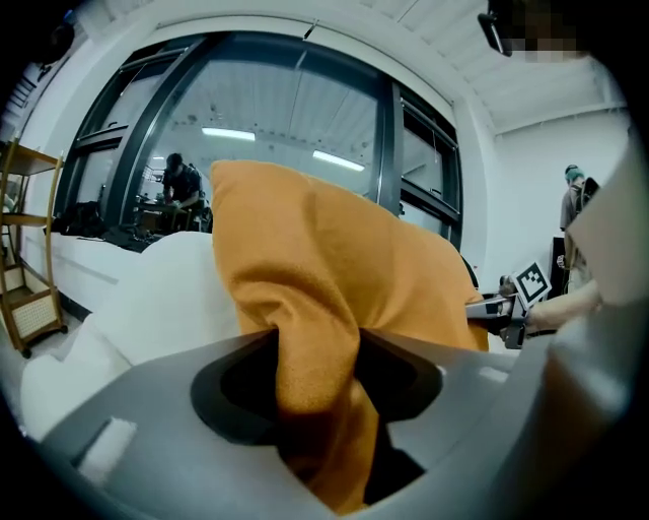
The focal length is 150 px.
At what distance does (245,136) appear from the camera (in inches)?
85.79

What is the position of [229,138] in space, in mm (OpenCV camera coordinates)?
(-1975, -2600, 2515)

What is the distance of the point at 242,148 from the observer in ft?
9.383

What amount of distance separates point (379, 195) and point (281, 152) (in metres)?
3.120

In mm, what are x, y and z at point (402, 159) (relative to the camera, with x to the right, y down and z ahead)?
(530, -658, 848)

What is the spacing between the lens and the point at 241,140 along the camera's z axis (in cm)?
260.1

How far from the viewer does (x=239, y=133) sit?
6.878ft

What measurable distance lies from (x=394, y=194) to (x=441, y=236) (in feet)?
2.820

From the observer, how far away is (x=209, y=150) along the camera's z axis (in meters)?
2.808

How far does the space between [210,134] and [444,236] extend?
4.426 metres

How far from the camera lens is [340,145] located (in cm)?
261.1

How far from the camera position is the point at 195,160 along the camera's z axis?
3082mm

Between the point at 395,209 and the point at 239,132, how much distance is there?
2.969 metres

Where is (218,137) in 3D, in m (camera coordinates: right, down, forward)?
(-2.222, -2.630, 2.431)

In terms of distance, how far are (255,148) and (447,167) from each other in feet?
11.858

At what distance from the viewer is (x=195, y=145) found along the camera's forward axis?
252.6 cm

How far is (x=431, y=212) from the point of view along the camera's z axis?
1.111 meters
